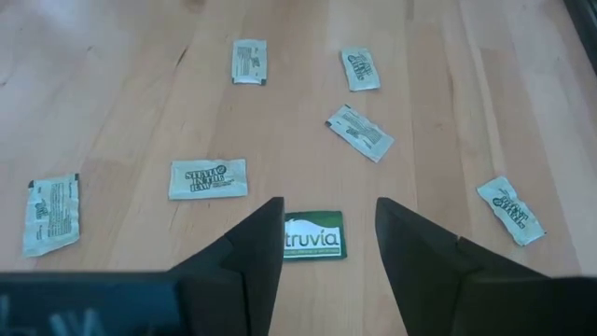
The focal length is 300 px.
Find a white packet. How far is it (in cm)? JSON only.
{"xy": [52, 202], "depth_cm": 22.9}
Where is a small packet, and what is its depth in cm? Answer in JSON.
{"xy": [496, 191], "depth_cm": 27.9}
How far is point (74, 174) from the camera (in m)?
0.242
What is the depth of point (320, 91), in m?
0.310
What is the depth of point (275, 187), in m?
0.258
